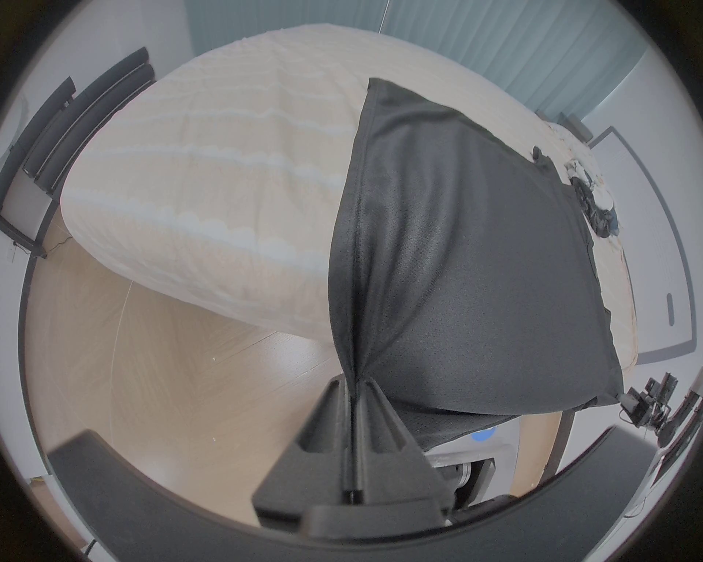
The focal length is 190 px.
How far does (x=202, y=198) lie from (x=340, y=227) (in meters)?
0.119

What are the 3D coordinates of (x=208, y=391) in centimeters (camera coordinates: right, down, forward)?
(-41.0, 31.9, 42.1)

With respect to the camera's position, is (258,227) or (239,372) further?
(239,372)

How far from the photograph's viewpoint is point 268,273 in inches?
5.21

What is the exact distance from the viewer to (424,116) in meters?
0.194

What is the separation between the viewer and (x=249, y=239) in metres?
0.128

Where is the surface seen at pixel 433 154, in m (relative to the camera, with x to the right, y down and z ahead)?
(0.092, -0.140, 0.176)

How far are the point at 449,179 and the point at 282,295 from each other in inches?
7.69

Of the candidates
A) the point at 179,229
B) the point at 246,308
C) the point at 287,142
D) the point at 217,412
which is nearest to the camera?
the point at 179,229

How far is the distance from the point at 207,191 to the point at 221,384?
0.543 meters

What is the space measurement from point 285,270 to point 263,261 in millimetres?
17

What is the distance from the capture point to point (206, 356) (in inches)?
17.64

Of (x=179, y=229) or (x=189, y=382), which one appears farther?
(x=189, y=382)

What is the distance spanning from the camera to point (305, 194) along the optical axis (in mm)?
141

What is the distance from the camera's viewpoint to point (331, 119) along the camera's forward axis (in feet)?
0.578

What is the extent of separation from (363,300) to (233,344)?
0.514m

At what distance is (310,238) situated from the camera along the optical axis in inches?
5.31

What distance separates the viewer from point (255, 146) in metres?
0.146

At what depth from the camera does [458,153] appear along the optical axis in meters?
0.187

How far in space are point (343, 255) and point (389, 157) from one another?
0.116 m

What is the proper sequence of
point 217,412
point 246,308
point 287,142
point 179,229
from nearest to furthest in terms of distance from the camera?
point 179,229 < point 287,142 < point 246,308 < point 217,412

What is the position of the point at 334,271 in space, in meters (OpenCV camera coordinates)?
(-0.010, -0.007, 0.126)
